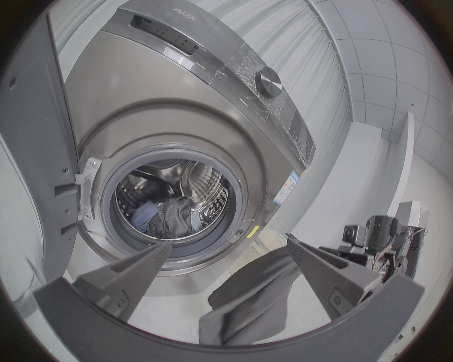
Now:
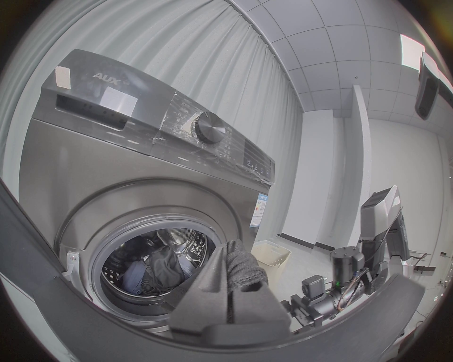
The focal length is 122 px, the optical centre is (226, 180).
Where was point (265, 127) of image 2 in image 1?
[310, 120]
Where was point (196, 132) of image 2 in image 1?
[256, 80]
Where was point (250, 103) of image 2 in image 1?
[302, 92]
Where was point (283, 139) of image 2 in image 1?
[325, 139]
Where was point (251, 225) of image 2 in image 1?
[274, 200]
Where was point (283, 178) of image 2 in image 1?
[312, 180]
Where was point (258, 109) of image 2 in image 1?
[308, 99]
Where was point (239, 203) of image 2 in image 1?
[272, 169]
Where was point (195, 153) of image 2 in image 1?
[250, 99]
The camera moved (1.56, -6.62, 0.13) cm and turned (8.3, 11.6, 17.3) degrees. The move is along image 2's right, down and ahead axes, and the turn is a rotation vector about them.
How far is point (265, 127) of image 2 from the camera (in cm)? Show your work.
Match in image 1: (310, 120)
Lens distortion: too large to triangulate
Depth by eye ≈ 130.4 cm
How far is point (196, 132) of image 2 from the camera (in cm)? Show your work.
Match in image 1: (256, 80)
Lens distortion: too large to triangulate
Depth by eye ≈ 19.6 cm
